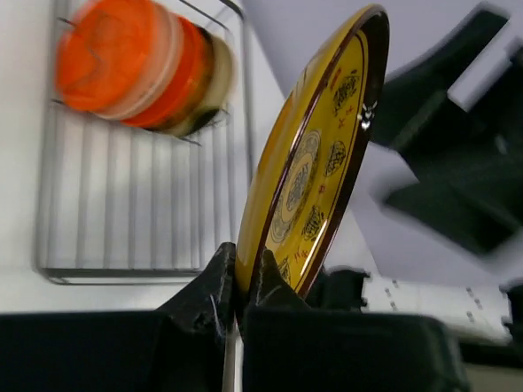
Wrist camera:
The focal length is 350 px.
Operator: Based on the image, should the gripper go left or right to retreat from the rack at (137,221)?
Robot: right
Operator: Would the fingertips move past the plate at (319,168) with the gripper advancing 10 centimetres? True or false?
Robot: true
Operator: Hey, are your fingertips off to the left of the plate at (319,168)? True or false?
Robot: true
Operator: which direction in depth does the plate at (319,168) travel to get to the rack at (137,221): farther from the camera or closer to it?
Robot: farther
